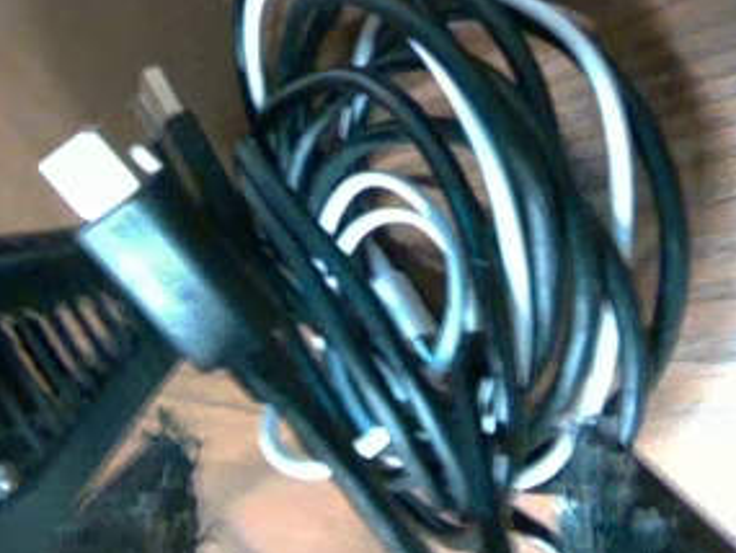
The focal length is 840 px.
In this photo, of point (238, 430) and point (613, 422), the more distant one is point (238, 430).
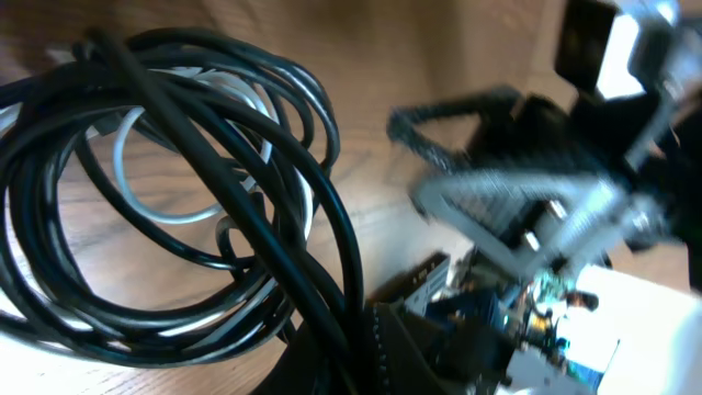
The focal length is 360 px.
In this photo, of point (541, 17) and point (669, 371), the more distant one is point (669, 371).
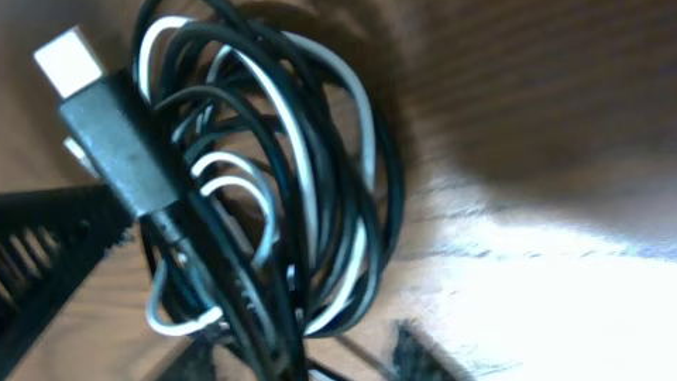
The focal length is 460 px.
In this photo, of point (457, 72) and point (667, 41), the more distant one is point (457, 72).
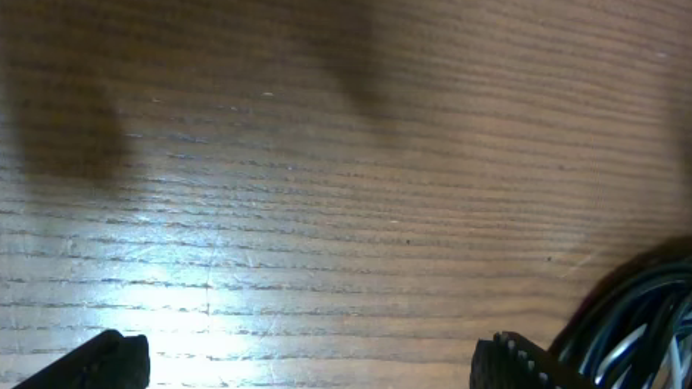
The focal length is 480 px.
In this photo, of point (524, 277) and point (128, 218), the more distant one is point (524, 277).
